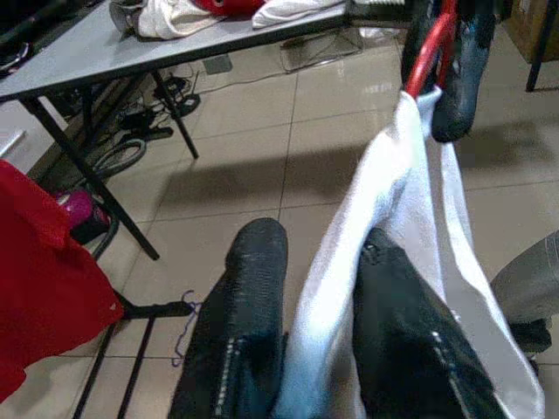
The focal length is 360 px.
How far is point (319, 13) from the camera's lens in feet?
2.126

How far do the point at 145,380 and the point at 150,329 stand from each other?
0.485 ft

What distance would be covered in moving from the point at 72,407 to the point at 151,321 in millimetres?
294

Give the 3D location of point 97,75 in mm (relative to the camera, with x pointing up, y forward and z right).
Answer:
(283, 743, -386)

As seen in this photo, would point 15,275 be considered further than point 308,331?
Yes

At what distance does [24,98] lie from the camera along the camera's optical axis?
794 millimetres

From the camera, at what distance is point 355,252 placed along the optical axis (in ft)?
0.235

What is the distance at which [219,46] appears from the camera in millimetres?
685

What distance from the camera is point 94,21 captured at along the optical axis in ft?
3.463

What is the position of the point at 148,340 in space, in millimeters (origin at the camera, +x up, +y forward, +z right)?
(-395, 1063, -396)

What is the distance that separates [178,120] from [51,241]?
89.3 centimetres

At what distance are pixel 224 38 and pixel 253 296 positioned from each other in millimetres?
730

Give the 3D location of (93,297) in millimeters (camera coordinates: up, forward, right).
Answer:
(-217, 872, -461)

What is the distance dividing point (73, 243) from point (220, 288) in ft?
2.806

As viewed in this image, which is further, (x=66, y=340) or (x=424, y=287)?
(x=66, y=340)

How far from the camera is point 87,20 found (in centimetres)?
108.1

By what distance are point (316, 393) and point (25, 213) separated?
79.9cm

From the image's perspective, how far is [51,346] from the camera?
2.765 ft

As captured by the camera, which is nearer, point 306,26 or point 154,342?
point 306,26

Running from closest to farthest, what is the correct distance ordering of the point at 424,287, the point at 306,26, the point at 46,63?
the point at 424,287
the point at 306,26
the point at 46,63

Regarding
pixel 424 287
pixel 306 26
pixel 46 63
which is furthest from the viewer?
pixel 46 63

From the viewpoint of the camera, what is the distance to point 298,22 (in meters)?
0.654

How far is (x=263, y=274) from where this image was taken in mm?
67
